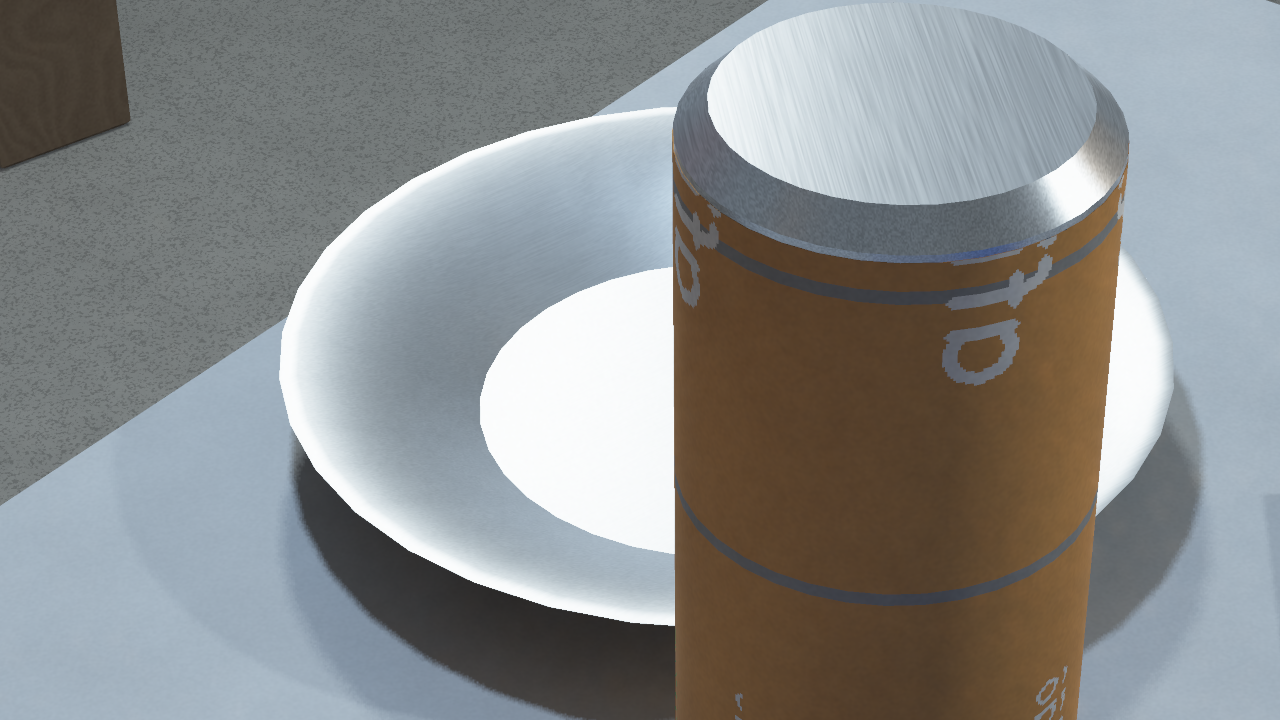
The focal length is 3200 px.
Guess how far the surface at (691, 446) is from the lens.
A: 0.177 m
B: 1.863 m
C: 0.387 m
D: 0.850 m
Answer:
C
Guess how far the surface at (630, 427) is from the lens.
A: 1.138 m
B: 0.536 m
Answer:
B
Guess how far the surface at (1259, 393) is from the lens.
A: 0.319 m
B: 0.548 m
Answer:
B
